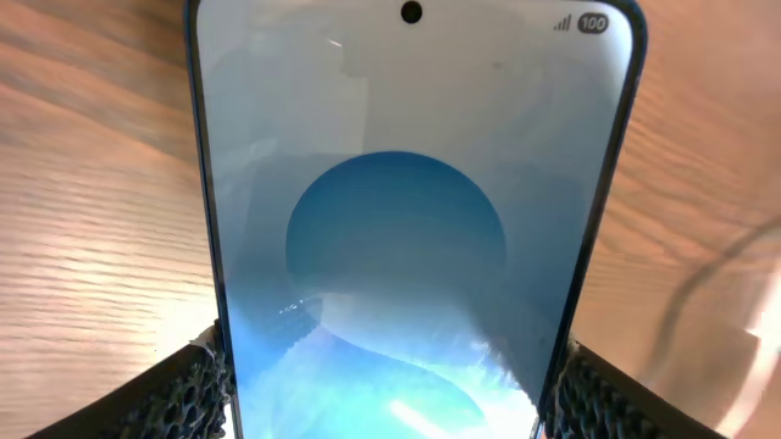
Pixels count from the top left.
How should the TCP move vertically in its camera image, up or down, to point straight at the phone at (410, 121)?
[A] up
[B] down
A
